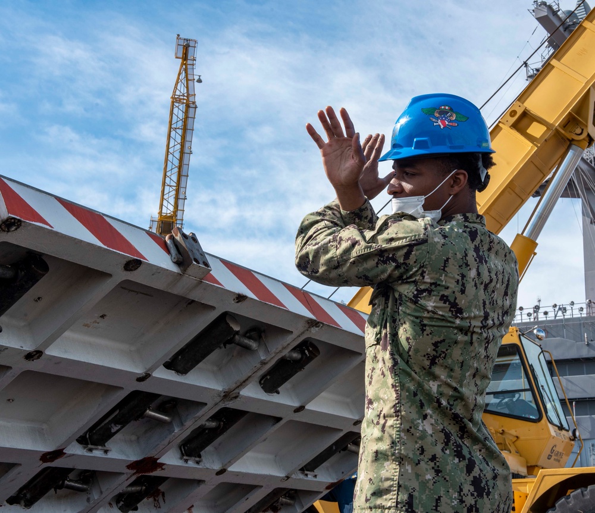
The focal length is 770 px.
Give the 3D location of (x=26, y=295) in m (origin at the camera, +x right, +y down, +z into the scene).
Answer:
(-1.15, 0.17, 3.27)

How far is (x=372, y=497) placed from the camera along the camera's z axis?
2.12 m

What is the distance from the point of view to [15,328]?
10.8 feet

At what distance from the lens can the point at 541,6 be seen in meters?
36.9

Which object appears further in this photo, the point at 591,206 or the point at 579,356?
the point at 591,206

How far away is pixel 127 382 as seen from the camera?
12.1 ft

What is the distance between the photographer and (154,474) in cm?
427

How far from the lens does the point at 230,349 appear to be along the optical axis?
13.4 ft

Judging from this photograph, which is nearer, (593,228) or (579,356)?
(579,356)

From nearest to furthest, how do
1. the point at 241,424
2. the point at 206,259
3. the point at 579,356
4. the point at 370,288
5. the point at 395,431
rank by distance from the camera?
the point at 395,431 < the point at 206,259 < the point at 241,424 < the point at 370,288 < the point at 579,356

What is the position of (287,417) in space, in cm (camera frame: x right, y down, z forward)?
(-6, 95, 451)

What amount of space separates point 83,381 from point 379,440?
2076 millimetres

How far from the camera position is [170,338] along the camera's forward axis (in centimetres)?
374

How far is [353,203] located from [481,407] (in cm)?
76

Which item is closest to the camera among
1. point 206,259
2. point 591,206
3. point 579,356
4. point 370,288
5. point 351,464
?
point 206,259

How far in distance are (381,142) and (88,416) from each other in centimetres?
206

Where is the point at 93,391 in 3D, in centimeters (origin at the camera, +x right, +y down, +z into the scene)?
(-102, 68, 384)

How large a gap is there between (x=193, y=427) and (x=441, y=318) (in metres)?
2.32

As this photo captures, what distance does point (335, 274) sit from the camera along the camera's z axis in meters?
2.30

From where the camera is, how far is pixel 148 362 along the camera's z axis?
12.2ft

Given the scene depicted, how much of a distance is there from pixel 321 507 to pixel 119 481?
2134 millimetres

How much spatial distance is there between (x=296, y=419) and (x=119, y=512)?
1.15 metres

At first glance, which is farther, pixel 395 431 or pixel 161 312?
pixel 161 312
